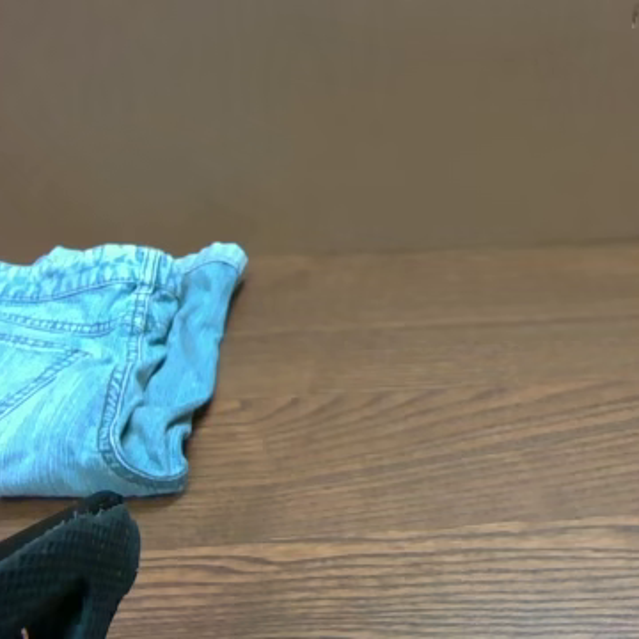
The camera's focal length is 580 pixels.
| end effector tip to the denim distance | 13.7 inches |
